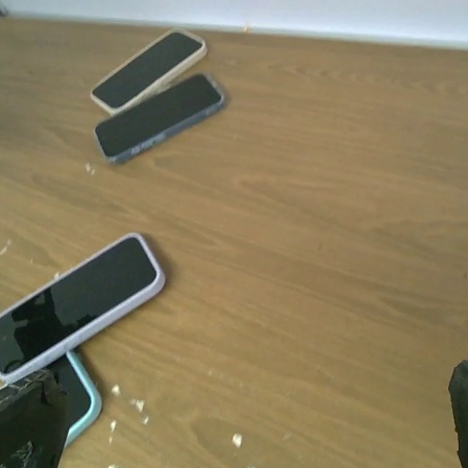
The off-center distance of the phone seen at (x=72, y=308) from the gripper centerline is 15.5 centimeters to the left.
The approach depth from the fingertips to the phone seen at (x=72, y=308) is about 21.5 centimeters.
